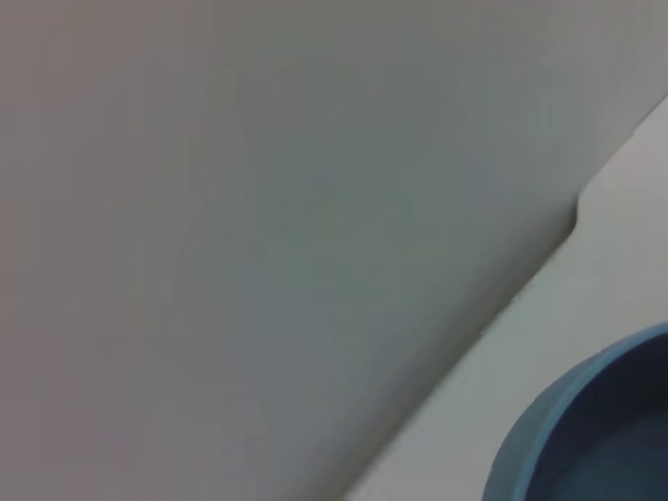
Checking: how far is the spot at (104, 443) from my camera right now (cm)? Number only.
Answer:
34.6
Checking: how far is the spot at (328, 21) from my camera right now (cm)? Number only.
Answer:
34.6
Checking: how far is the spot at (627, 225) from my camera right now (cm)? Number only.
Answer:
48.1
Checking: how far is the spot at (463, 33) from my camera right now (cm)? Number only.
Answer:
41.4
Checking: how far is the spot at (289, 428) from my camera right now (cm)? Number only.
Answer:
41.9
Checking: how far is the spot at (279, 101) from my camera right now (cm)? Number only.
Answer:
34.3
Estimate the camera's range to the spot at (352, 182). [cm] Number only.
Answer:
39.6
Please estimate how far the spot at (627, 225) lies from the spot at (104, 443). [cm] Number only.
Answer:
39.0
